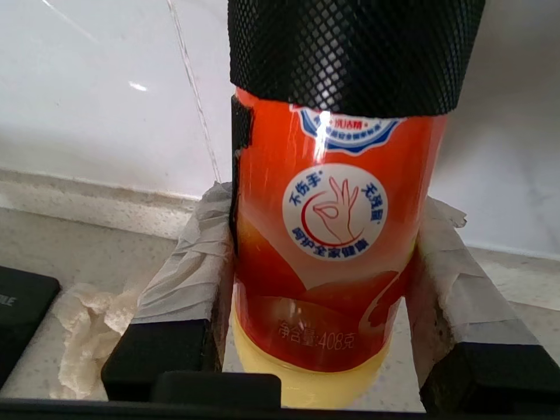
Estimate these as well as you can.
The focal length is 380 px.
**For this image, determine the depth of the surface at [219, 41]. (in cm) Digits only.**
19.8

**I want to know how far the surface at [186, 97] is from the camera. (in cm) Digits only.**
23.1

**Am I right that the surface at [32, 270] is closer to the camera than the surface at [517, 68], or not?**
no

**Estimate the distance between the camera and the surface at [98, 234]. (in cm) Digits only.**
32.8

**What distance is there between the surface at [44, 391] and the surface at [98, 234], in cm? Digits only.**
12.6

